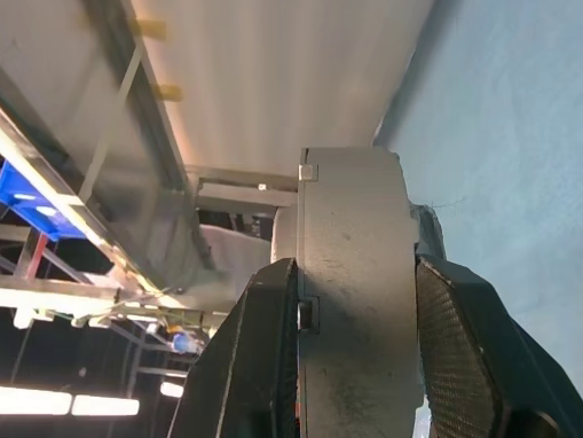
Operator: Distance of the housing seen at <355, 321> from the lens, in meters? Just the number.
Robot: 0.092
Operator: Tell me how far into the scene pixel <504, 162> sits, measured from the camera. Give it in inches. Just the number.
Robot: 12.1
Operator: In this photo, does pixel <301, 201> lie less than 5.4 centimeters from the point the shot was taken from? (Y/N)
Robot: N
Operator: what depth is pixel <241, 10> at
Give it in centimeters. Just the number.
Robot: 62.9
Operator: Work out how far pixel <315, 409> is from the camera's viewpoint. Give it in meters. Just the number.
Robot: 0.095
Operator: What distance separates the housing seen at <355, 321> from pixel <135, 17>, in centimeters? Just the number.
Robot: 65.5
